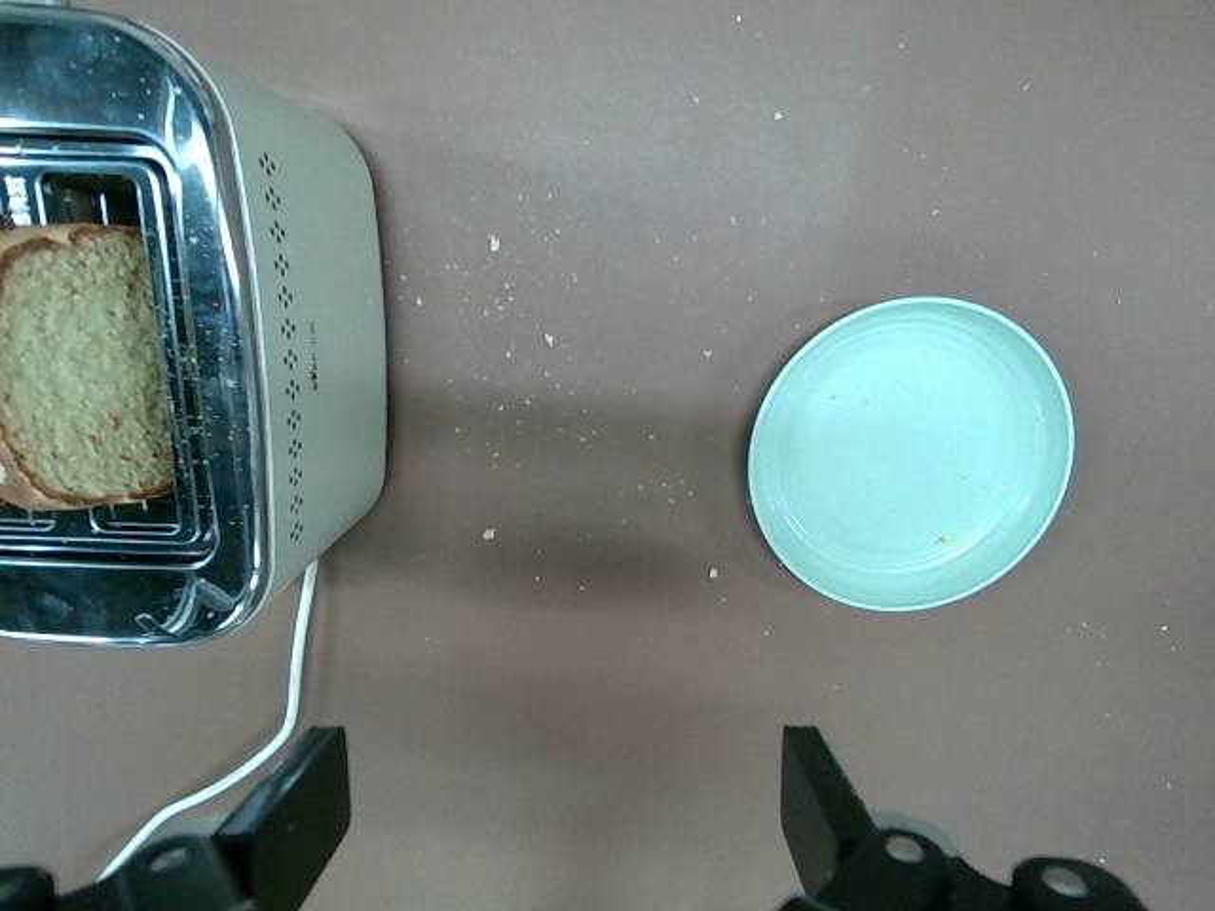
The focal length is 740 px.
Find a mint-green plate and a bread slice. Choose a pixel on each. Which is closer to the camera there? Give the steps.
Mint-green plate: at (914, 441), depth ≈ 46.7 cm
Bread slice: at (86, 437), depth ≈ 27.4 cm
Depths: 27.4 < 46.7
Answer: bread slice
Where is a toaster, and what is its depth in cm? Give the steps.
Position in the image: (242, 188)
Edge pixels: (193, 57), (193, 640)
Apparent span = 640 - 57 = 583 px
True span ≈ 23.0 cm
Depth = focal length * true span / apparent span = 740 * 23.0 / 583 = 29.2 cm
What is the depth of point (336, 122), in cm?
42.9
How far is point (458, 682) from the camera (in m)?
0.52
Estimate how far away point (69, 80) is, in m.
0.26
